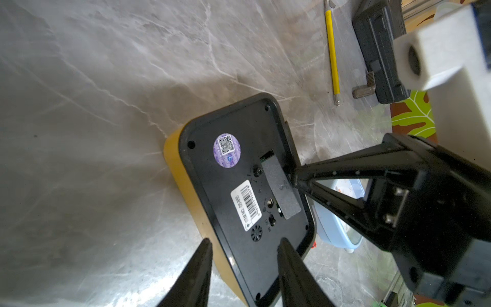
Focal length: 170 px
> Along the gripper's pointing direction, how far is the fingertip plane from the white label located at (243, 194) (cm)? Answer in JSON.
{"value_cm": 4.1}
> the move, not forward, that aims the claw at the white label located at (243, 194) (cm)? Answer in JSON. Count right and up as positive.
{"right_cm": -0.1, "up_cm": 0.2}
